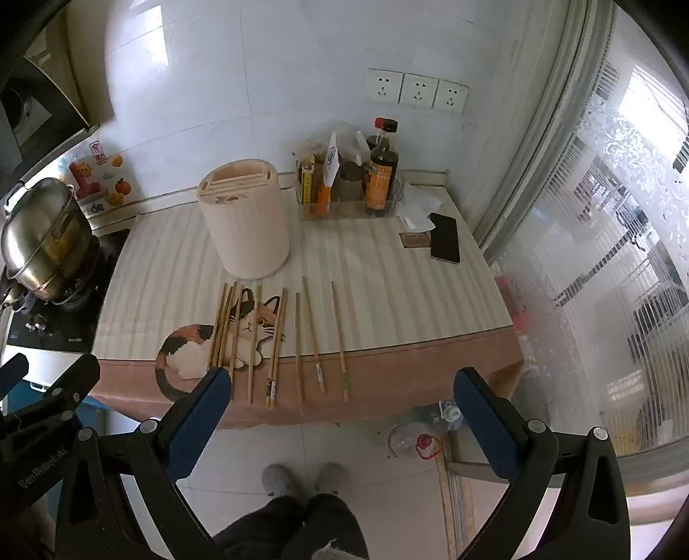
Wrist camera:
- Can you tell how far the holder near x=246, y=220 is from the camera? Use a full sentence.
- The holder near x=246, y=220 appears at a camera distance of 39.7 centimeters.
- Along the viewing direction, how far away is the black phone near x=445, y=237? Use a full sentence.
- From the viewpoint of this photo, the black phone near x=445, y=237 is 61.5 centimeters away.
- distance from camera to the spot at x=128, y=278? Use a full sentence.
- From where the picture was taken, the spot at x=128, y=278 is about 50.9 centimeters away.
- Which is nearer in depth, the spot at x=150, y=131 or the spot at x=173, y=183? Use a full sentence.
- Out of the spot at x=150, y=131 and the spot at x=173, y=183, closest to the camera is the spot at x=150, y=131.
